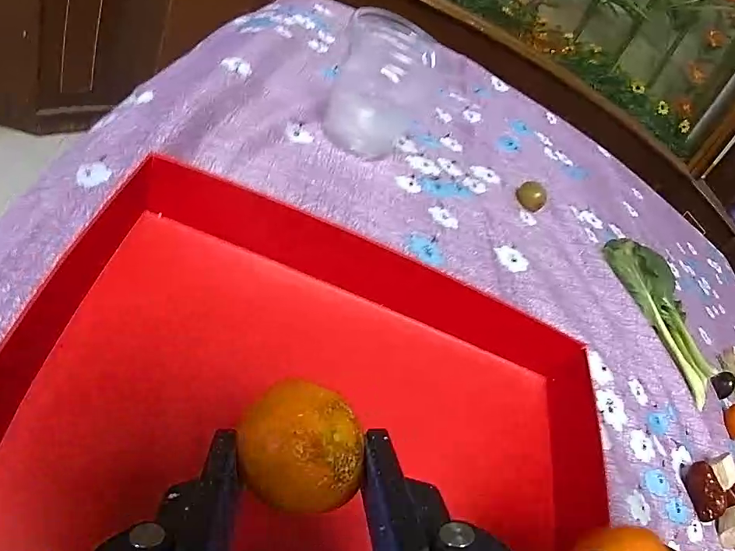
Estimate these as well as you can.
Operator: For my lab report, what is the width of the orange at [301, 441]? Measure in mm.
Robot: It's about 29 millimetres across.
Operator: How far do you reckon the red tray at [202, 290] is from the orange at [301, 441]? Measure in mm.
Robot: I get 112 millimetres.
